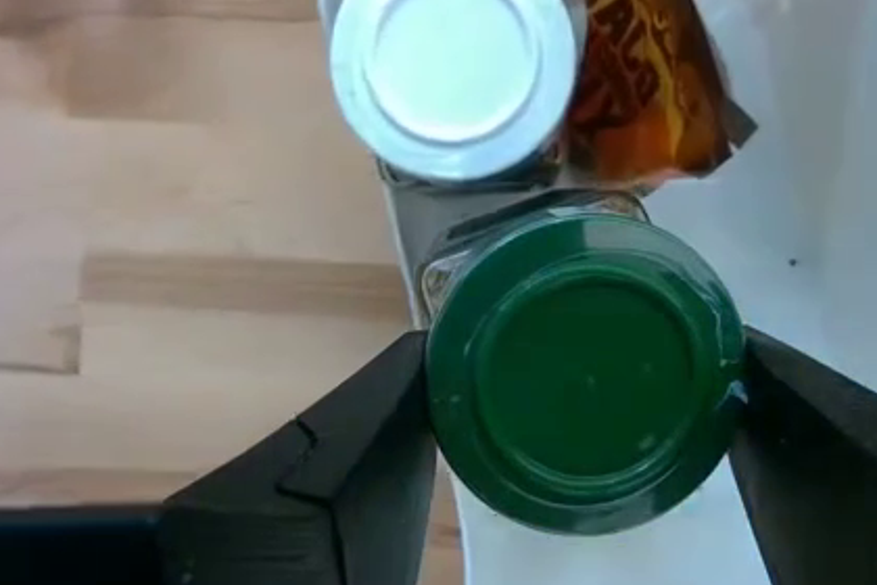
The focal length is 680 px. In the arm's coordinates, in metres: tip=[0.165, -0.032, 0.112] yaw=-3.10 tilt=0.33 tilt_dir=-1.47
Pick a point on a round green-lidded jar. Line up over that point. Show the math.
Round green-lidded jar: at (585, 377)
Going straight down, the gripper lands at: (594, 367)
Gap right in the picture ≈ -0.002 m
Gap up in the picture ≈ 0.002 m
Picture right, in the arm's axes = (cos(yaw), sin(yaw)) = (cos(-3.10), sin(-3.10)) = (-0.999, -0.042)
Picture up, in the arm's axes = (-sin(yaw), cos(yaw)) = (0.042, -0.999)
Move = gap right × picture right + gap up × picture up = -0.002 × (-0.999, -0.042) + 0.002 × (0.042, -0.999) = (0.002, -0.002) m
Target = tip + move = (0.165, -0.032) + (0.002, -0.002) = (0.167, -0.034) m
Distance to move = √(0.002² + (-0.002)²) = 0.003 m
Lined up already (within 0.02 m)? 0.003 < 0.02, so yes
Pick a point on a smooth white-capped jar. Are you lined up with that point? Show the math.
Smooth white-capped jar: at (454, 51)
Going straight down, the gripper lands at: (594, 367)
Gap right in the picture ≈ -0.024 m
Gap up in the picture ≈ 0.053 m
Picture right, in the arm's axes = (cos(yaw), sin(yaw)) = (cos(-3.10), sin(-3.10)) = (-0.999, -0.042)
Picture up, in the arm's axes = (-sin(yaw), cos(yaw)) = (0.042, -0.999)
Move = gap right × picture right + gap up × picture up = -0.024 × (-0.999, -0.042) + 0.053 × (0.042, -0.999) = (0.026, -0.052) m
Target = tip + move = (0.165, -0.032) + (0.026, -0.052) = (0.191, -0.084) m
Distance to move = √(0.026² + (-0.052)²) = 0.058 m
Lined up (within 0.02 m)? 0.058 ≥ 0.02, so no
